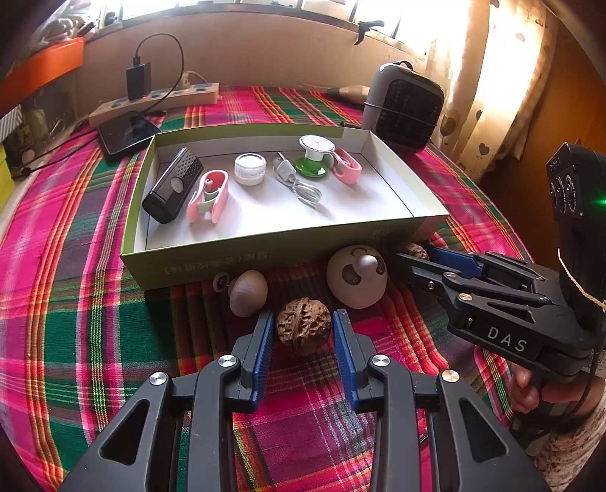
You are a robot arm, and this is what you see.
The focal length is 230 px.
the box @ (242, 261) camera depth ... 0.13 meters
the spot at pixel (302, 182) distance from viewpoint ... 0.21 meters
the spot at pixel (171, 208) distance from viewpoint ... 0.14 meters
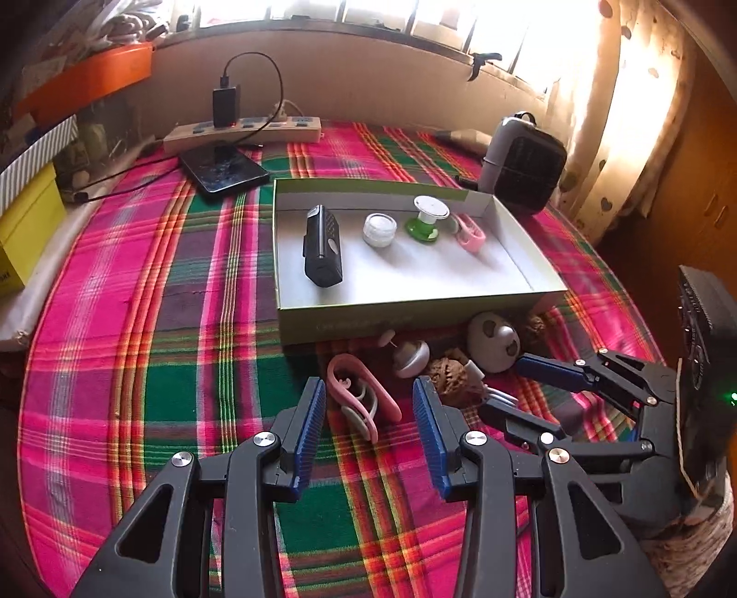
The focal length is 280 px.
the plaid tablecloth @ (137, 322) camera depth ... 0.15 meters
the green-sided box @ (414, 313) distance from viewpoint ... 0.17 meters
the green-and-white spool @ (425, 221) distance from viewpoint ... 0.25 meters
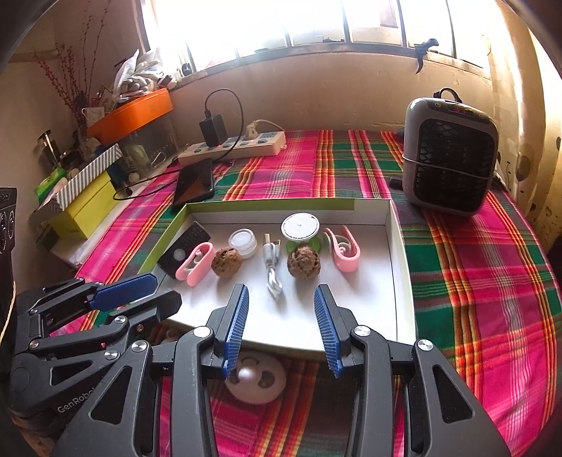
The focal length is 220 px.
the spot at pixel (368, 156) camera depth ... 0.34 meters
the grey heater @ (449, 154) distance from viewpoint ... 0.16 meters
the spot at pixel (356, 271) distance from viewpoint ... 0.18 meters
